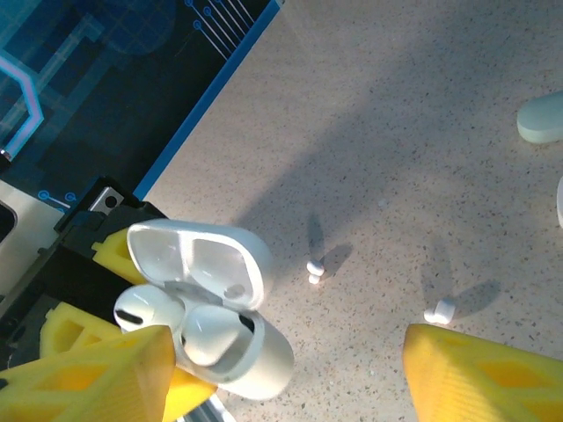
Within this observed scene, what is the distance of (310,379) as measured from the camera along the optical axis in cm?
33.6

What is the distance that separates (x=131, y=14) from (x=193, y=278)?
0.696m

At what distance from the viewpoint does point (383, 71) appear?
476 mm

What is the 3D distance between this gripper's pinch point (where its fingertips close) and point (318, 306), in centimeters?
28.3

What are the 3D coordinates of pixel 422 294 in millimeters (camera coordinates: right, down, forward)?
(129, 74, 316)

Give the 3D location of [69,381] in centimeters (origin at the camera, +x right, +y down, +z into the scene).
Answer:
(-4.5, 3.5, 7.2)

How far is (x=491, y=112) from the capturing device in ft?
1.182

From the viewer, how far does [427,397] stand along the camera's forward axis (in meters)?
0.080

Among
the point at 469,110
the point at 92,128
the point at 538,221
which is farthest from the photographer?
the point at 92,128

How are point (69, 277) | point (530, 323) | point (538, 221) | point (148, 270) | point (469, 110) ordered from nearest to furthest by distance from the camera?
point (148, 270)
point (69, 277)
point (530, 323)
point (538, 221)
point (469, 110)

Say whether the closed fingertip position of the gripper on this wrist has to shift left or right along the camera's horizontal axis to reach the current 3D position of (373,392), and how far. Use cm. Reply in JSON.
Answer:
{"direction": "right", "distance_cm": 7.8}

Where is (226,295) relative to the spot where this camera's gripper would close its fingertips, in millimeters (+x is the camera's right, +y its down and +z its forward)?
(-17, -12, 3)

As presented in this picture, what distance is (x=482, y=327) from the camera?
27.9cm

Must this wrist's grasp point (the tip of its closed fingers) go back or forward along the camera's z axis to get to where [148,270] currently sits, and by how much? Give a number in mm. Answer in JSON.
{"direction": "forward", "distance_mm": 23}

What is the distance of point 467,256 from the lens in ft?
1.016

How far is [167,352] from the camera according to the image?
0.294ft

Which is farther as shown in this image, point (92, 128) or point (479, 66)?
point (92, 128)

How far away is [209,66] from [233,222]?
0.434m

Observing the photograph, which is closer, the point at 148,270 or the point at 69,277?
the point at 148,270

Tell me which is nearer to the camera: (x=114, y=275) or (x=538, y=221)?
(x=114, y=275)

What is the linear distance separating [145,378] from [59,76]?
67.9cm

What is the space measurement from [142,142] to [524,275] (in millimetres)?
690

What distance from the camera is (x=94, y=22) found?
59.4 centimetres

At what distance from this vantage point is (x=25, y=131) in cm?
58.2

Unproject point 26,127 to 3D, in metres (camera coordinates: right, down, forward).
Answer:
(-0.437, -0.148, 0.582)

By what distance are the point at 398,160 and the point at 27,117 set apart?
603 millimetres

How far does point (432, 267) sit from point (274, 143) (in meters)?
0.307
